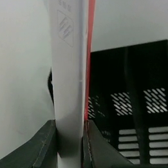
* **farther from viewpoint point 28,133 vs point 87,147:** Point 28,133
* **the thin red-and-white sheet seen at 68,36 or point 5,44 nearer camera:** The thin red-and-white sheet seen at 68,36
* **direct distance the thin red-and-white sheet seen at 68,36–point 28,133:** 56.0 centimeters
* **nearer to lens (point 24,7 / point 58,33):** Point 58,33
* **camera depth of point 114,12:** 65.0 centimeters
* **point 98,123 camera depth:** 69.3 centimeters
